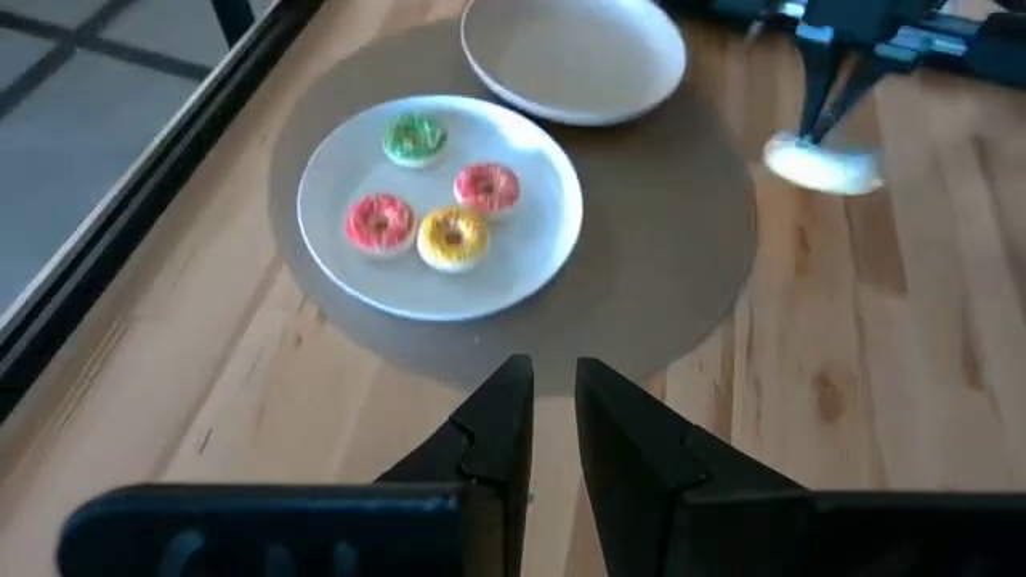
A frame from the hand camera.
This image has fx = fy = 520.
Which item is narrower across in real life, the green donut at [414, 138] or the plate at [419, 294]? The green donut.
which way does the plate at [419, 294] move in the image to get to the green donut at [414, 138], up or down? Up.
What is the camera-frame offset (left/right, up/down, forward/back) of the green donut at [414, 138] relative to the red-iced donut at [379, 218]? 1.7 centimetres right / 6.8 centimetres up / 3.9 centimetres forward.
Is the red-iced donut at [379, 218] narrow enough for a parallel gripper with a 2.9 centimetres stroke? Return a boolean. False
